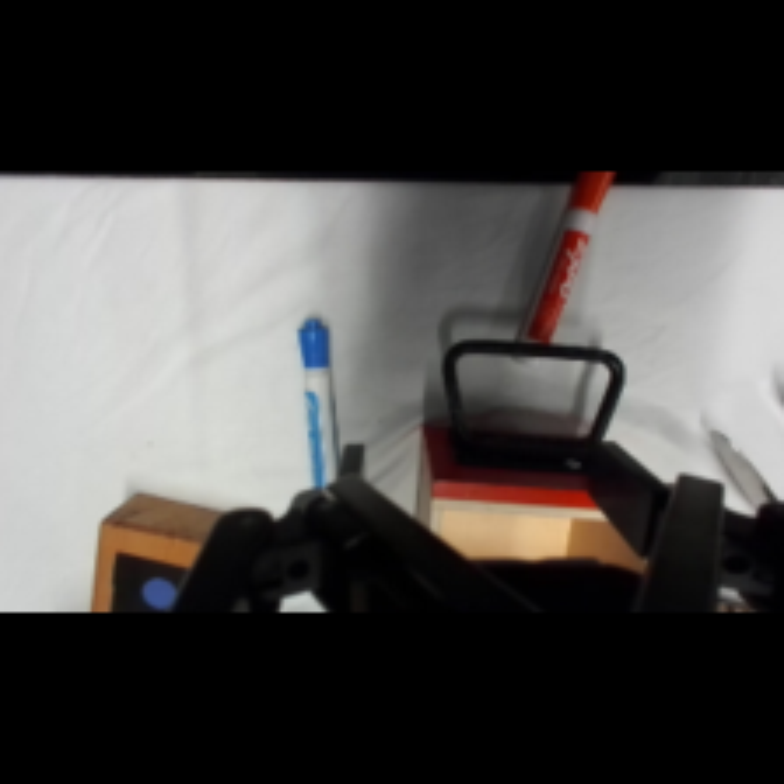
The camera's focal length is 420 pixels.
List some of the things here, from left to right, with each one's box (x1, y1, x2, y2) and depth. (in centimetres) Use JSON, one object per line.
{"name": "wooden block", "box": [94, 494, 220, 612], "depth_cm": 26.9}
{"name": "blue marker", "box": [301, 318, 340, 486], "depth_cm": 27.3}
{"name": "red marker", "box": [518, 172, 616, 343], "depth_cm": 25.1}
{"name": "silver metal tool", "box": [710, 430, 777, 508], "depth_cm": 28.6}

